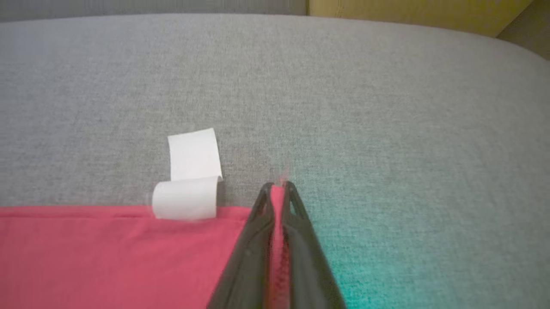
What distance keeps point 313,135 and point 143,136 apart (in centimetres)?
9.7

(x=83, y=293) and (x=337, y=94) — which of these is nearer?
(x=83, y=293)

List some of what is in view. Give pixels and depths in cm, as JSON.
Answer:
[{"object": "curled white label", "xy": [189, 189], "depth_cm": 9.6}]

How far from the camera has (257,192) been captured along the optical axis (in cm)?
10.9

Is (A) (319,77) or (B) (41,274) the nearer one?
(B) (41,274)

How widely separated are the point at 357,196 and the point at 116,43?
0.670ft

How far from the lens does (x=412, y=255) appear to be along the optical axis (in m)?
0.104

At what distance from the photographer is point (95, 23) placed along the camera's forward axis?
0.174 meters

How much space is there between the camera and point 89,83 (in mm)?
134

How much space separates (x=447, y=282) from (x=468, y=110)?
126 millimetres

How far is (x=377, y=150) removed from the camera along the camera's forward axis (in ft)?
0.417

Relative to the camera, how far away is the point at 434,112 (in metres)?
0.146

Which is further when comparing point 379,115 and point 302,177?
point 379,115

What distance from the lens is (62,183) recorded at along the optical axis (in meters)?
0.103

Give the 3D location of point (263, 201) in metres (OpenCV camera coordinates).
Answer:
(-0.005, 0.013, 0.091)

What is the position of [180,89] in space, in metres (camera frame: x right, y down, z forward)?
(-0.061, -0.053, 0.135)

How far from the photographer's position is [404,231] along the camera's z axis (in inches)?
4.26

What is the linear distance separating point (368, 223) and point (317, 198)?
2.9 cm
